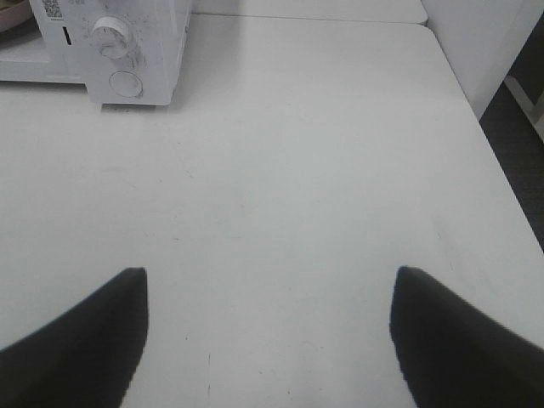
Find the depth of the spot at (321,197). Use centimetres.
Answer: 45.5 cm.
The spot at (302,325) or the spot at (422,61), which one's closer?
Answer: The spot at (302,325).
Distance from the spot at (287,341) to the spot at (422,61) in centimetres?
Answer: 46.9 cm.
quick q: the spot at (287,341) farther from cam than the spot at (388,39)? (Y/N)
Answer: N.
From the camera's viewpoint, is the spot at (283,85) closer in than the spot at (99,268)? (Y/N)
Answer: N.
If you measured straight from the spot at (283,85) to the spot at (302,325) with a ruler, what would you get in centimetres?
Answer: 33.3 cm.
